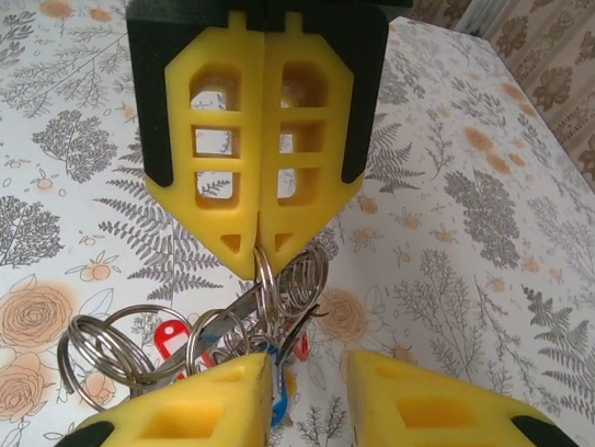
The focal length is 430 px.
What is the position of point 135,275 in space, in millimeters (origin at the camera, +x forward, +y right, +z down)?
(283, -106, 34)

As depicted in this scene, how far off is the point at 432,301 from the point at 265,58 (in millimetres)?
304

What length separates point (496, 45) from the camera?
0.752 m

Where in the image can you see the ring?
(264, 285)

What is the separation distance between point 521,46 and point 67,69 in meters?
0.686

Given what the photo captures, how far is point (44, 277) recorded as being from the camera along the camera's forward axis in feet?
0.866

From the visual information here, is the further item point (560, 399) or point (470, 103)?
point (470, 103)

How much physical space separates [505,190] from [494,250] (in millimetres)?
101

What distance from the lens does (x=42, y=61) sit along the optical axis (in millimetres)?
367

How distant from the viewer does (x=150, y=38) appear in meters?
0.080

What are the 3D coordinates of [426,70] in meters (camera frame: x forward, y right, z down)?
(0.584, 0.180, -0.213)

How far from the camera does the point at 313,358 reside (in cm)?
28.9

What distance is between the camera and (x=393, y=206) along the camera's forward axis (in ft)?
1.312

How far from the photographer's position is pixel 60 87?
1.171 feet

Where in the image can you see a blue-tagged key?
(283, 404)

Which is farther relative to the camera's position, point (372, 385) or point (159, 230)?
point (159, 230)

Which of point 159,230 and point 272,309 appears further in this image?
point 159,230

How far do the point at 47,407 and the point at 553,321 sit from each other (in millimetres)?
392

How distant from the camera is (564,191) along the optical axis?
20.27 inches
